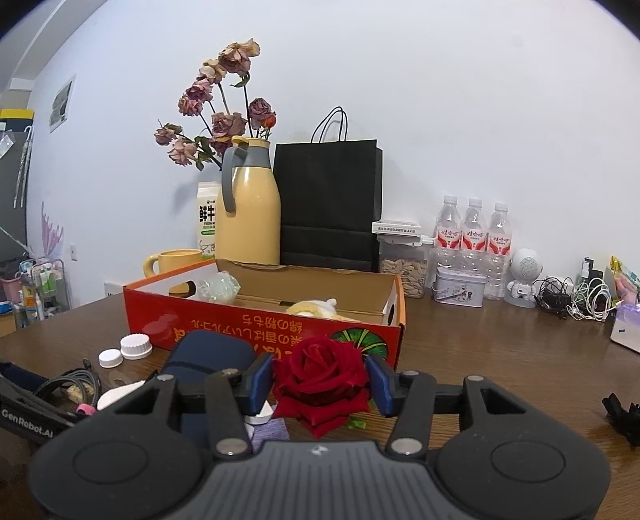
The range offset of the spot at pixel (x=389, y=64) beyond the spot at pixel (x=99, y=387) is 39.2 cm.
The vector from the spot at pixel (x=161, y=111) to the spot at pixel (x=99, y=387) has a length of 107.0 cm.
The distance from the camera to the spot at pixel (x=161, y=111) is 85.1 cm.
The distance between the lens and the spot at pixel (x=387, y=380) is 10.2 cm.
